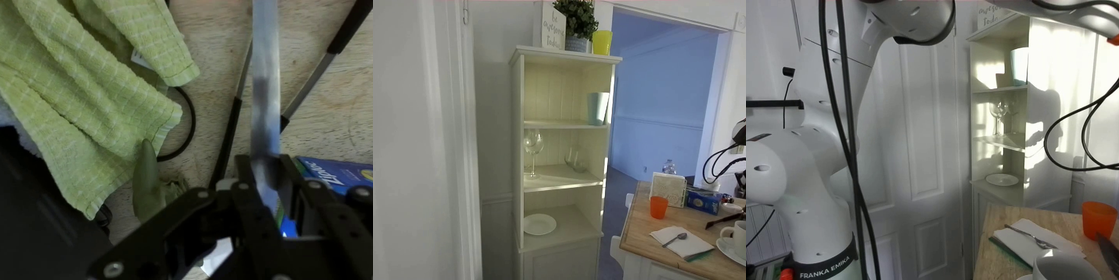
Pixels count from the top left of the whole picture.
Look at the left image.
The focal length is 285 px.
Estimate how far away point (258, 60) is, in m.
0.159
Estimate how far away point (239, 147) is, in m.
0.313
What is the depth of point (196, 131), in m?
0.301
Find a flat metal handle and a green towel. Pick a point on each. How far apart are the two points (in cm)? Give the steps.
Flat metal handle: at (266, 77), depth ≈ 15.8 cm
Green towel: at (89, 97), depth ≈ 23.5 cm
Difference across the image ≈ 13.1 cm
Depth difference = 23.5 - 15.8 = 7.7 cm
Straight-line distance = √(difference across the image² + depth difference²) = √(13.1² + 7.7²) = 15.2 cm
